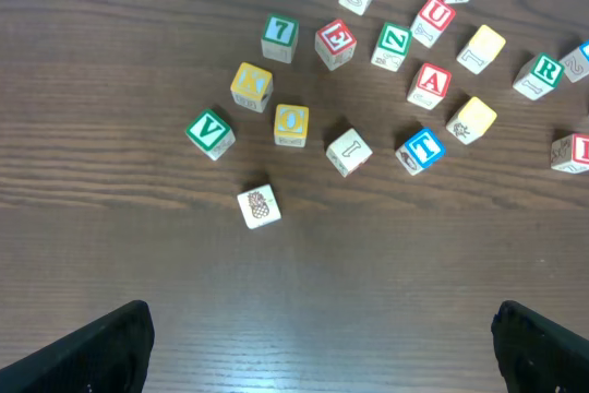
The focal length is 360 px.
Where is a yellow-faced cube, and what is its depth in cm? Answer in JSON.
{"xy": [253, 83], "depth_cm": 32.7}
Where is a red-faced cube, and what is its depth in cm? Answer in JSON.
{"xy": [335, 39], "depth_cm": 34.2}
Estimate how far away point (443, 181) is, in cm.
36.1
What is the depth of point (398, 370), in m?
0.329
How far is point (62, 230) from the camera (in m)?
0.320
